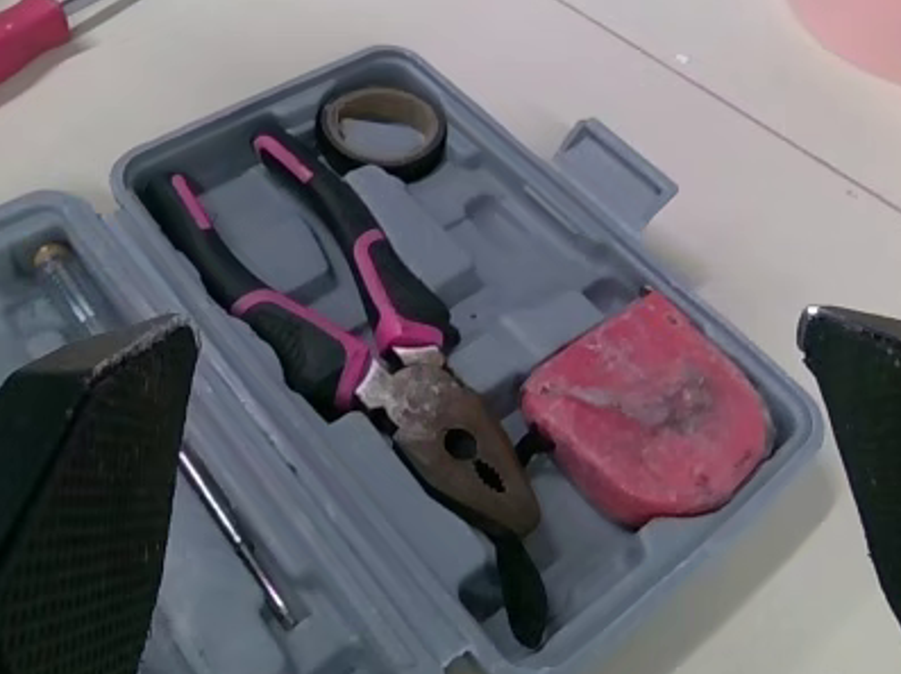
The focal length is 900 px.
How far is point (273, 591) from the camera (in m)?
0.21
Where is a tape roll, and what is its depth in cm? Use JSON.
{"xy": [359, 119], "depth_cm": 31.4}
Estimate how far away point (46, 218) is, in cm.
26.4
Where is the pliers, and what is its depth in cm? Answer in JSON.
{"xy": [455, 448], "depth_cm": 23.5}
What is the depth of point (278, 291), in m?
0.26
